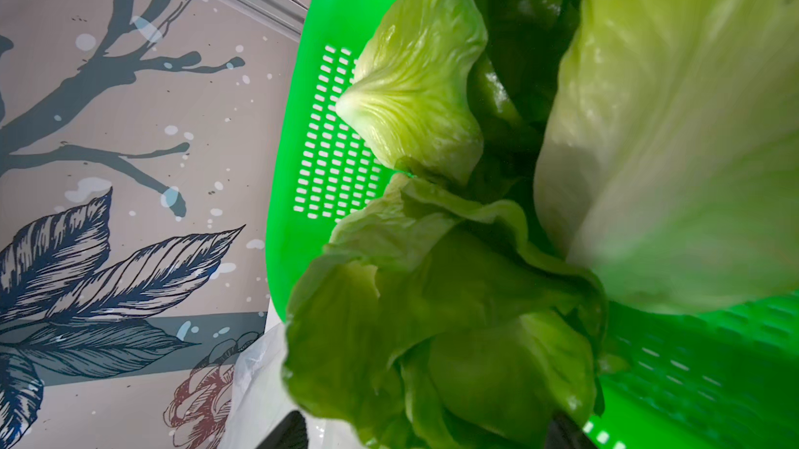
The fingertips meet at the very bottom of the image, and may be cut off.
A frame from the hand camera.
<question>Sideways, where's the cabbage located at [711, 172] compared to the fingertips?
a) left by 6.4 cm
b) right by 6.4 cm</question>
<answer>b)</answer>
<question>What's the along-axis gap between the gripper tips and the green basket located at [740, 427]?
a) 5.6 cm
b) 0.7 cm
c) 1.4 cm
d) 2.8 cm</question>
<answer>d)</answer>
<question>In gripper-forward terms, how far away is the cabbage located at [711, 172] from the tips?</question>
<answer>1.0 cm</answer>
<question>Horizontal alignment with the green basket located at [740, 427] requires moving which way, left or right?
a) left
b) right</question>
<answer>b)</answer>
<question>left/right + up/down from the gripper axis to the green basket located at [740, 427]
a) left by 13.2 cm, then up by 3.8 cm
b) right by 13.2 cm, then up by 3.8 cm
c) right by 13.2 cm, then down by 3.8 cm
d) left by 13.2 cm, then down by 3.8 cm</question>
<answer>c)</answer>
